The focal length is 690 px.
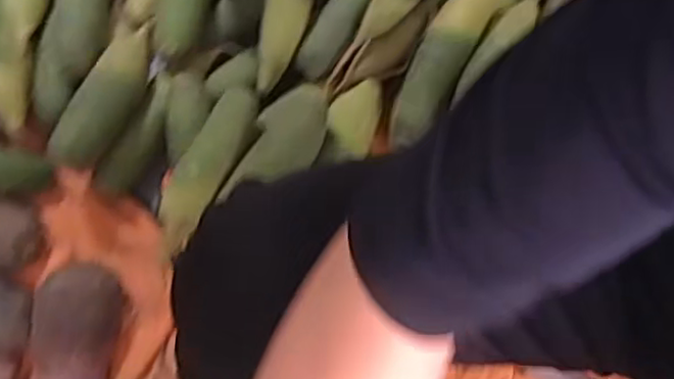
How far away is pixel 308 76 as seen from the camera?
82.4 centimetres

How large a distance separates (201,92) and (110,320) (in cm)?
26.8

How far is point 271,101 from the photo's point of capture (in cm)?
82.7

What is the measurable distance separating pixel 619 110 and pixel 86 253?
0.718 m

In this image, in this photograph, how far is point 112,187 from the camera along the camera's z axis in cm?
81.8

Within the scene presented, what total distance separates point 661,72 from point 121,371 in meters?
0.685

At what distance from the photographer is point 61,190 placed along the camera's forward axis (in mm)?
837

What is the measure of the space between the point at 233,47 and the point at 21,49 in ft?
0.786

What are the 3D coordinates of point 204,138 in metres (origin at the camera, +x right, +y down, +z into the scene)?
(-0.140, -0.055, 0.743)

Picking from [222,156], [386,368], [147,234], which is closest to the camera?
[386,368]

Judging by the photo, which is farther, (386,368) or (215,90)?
(215,90)

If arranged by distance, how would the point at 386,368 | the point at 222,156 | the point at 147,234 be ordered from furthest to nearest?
the point at 147,234 > the point at 222,156 > the point at 386,368

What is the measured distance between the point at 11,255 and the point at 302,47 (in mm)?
391

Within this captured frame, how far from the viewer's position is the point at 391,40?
31.44 inches

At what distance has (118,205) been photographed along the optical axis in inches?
32.53

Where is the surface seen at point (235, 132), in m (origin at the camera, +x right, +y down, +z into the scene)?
(-0.109, -0.063, 0.754)

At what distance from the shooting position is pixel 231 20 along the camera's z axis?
867mm

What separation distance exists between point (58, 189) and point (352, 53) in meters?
0.383

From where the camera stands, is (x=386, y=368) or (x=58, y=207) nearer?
(x=386, y=368)

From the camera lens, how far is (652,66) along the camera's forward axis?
0.196 metres

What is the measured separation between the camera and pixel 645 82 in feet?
0.648

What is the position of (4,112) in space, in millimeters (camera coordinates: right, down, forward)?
(-375, -87, 805)
